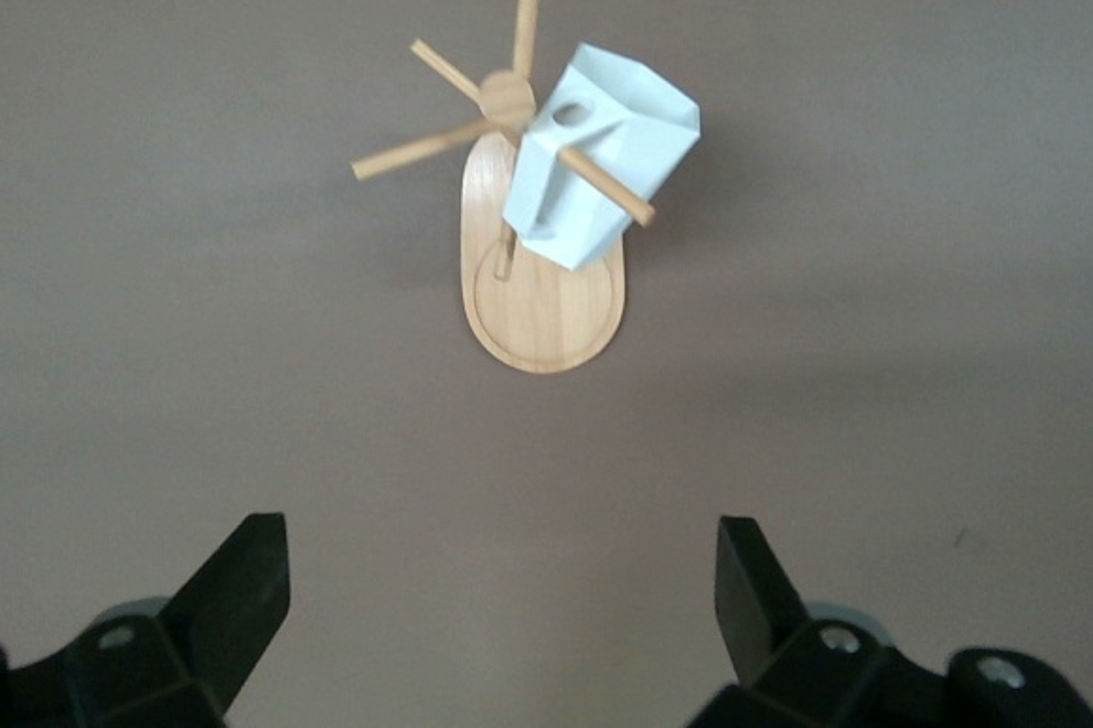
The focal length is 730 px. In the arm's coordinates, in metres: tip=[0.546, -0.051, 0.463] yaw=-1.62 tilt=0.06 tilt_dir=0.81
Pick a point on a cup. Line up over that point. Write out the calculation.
Cup: at (648, 132)
Where the gripper would land: (560, 330)
Gap right in the picture: about 0.054 m
Gap up in the picture: about 0.128 m
Picture right, in the arm's axes = (cos(yaw), sin(yaw)) = (cos(-1.62), sin(-1.62)) = (-0.049, -0.999)
Picture up, in the arm's axes = (-sin(yaw), cos(yaw)) = (0.999, -0.049)
Move = gap right * picture right + gap up * picture up = 0.054 * (-0.049, -0.999) + 0.128 * (0.999, -0.049) = (0.125, -0.060) m
Goal = tip + move = (0.546, -0.051) + (0.125, -0.060) = (0.671, -0.111) m
Distance to move = sqrt(0.125^2 + (-0.060)^2) = 0.139 m
Lined up to begin with (within 0.02 m)? 0.139 >= 0.02, so no
